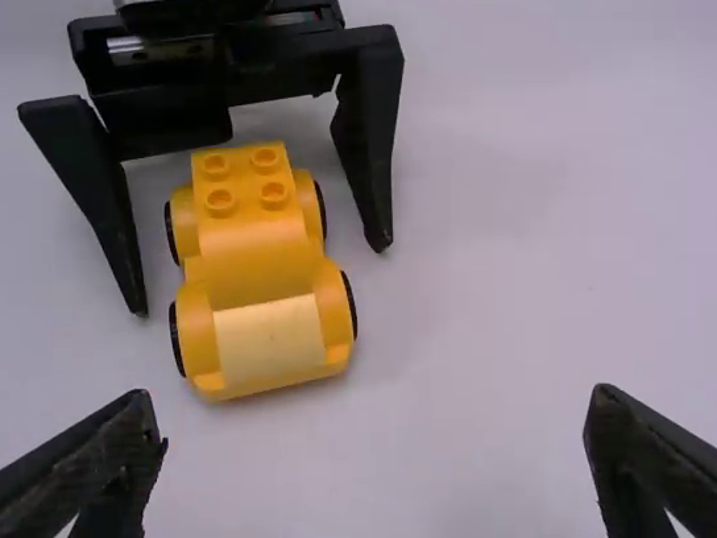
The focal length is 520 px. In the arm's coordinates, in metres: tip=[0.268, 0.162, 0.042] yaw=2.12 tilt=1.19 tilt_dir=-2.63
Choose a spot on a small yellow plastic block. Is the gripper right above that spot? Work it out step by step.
Small yellow plastic block: at (264, 313)
Going straight down, the gripper lands at: (350, 524)
Gap right in the picture ≈ -0.029 m
Gap up in the picture ≈ 0.048 m
Picture right, in the arm's axes = (cos(yaw), sin(yaw)) = (cos(2.12), sin(2.12)) = (-0.522, 0.853)
Picture up, in the arm's axes = (-sin(yaw), cos(yaw)) = (-0.853, -0.522)
Move = gap right · picture right + gap up · picture up = -0.029 · (-0.522, 0.853) + 0.048 · (-0.853, -0.522) = (-0.026, -0.050) m
Target = tip + move = (0.268, 0.162) + (-0.026, -0.050) = (0.242, 0.112) m
Length of the move = √((-0.026)² + (-0.050)²) = 0.056 m
Lined up (within 0.02 m)? 0.056 ≥ 0.02, so no
